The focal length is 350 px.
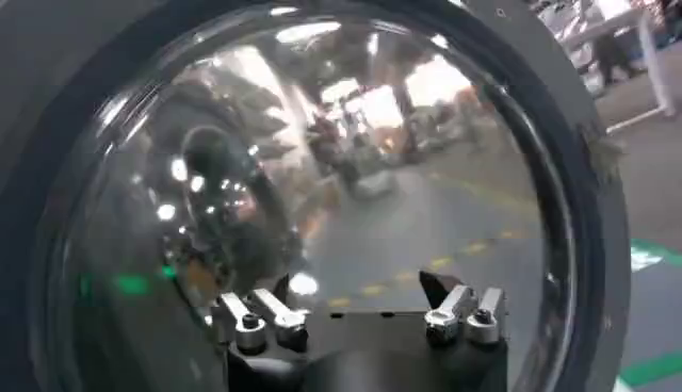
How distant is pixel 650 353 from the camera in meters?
0.715

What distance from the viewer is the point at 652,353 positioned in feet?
2.335
